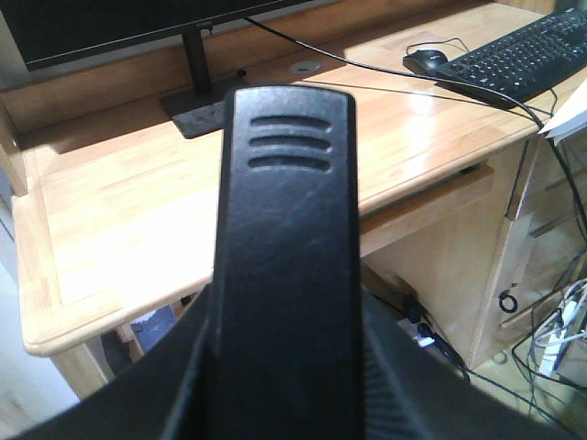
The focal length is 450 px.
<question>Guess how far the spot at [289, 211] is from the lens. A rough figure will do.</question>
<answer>Approximately 11 cm.</answer>
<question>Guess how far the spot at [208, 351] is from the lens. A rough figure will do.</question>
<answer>Approximately 10 cm.</answer>
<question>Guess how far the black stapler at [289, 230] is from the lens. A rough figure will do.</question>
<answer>Approximately 11 cm.</answer>
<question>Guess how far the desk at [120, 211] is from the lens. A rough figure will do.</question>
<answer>Approximately 62 cm.</answer>
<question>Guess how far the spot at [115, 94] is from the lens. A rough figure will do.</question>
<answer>Approximately 88 cm.</answer>
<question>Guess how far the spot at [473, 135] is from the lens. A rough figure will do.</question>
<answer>Approximately 68 cm.</answer>
